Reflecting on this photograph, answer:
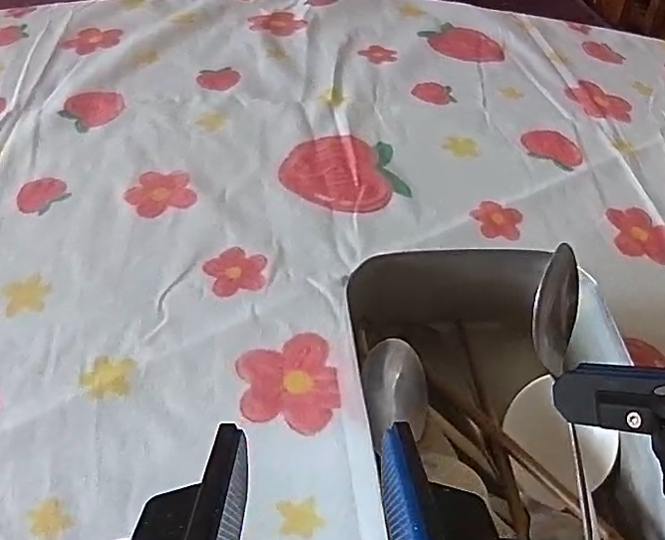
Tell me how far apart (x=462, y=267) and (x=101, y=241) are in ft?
0.657

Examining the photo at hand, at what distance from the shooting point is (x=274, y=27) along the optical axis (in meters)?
0.535

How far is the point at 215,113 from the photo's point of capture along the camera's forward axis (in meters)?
0.430

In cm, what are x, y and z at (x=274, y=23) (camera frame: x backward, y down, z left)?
(-54.2, -23.2, 5.3)

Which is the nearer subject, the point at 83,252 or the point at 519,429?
the point at 519,429

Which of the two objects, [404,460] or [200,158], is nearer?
[404,460]

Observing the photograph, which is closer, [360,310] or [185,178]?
[360,310]

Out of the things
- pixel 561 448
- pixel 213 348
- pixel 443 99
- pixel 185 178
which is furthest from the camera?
pixel 443 99

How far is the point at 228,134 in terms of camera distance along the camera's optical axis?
413mm

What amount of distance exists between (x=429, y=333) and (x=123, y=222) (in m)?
0.186

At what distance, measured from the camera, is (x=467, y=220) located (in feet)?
1.230

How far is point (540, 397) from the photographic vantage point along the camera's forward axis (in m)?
0.258

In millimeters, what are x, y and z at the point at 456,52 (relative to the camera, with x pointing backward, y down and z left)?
(-534, -201, -114)

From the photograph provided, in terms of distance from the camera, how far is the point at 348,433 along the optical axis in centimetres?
26.7

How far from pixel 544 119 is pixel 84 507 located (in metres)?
0.431

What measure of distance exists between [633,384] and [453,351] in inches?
5.16

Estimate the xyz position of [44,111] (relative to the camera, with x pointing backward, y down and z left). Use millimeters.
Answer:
(-421, -123, 218)

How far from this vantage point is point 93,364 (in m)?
0.279

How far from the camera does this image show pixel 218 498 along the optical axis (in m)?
0.094

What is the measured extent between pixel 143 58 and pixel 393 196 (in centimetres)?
25.9

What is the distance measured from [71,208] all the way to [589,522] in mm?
327

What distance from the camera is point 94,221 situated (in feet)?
1.131

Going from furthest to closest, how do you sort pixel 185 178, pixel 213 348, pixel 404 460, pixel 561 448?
1. pixel 185 178
2. pixel 213 348
3. pixel 561 448
4. pixel 404 460
